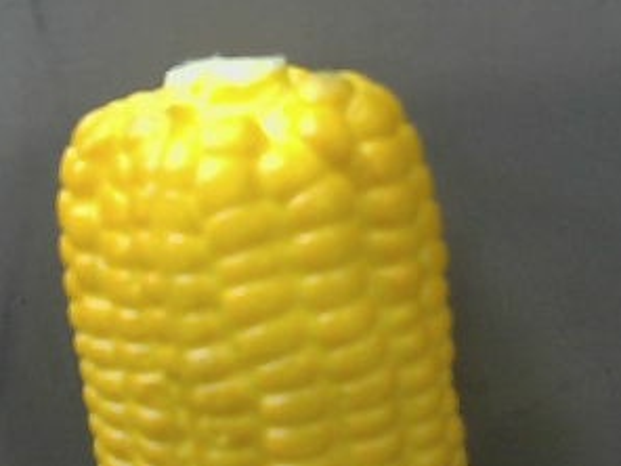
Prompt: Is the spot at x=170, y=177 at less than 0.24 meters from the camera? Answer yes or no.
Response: yes

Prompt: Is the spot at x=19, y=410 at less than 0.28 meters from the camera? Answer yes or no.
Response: yes

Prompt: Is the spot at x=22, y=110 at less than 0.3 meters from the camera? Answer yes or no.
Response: yes

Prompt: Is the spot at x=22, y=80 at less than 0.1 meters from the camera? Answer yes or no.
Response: no

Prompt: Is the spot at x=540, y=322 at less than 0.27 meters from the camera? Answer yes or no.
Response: yes

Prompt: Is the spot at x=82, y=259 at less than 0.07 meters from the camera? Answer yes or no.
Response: no

